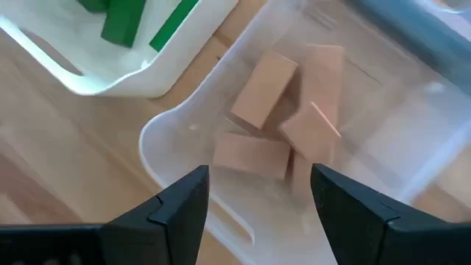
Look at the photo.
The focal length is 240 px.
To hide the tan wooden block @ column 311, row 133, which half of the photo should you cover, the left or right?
right
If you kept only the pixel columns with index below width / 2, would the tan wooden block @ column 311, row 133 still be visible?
no
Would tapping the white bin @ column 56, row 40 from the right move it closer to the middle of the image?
no
